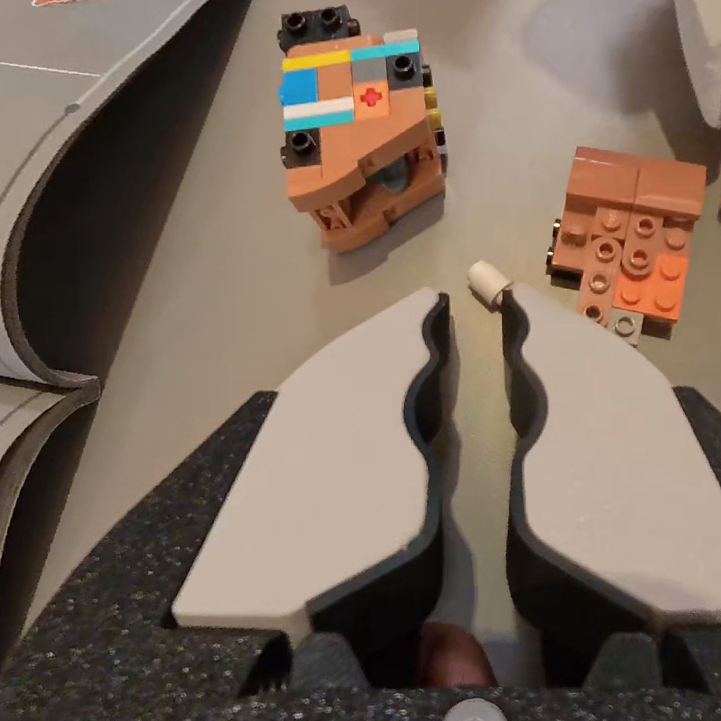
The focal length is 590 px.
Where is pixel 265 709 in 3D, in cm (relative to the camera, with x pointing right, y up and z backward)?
(-0.7, -3.0, -5.6)

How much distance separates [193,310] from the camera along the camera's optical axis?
171mm

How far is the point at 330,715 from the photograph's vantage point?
0.178ft

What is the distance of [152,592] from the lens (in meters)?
0.073

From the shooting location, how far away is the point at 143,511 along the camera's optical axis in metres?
0.084

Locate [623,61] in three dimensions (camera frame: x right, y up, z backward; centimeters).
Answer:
(7.6, 8.6, -15.3)

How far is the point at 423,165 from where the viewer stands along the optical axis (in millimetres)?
151

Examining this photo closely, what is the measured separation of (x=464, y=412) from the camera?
0.144m

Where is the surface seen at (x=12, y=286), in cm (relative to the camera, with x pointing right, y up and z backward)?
(-7.0, 1.6, -14.2)

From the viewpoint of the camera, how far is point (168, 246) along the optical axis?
0.581ft

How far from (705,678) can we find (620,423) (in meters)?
0.037

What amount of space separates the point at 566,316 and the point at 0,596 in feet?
0.492

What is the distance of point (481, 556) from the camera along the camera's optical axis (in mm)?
136

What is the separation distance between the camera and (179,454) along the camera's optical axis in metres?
0.162
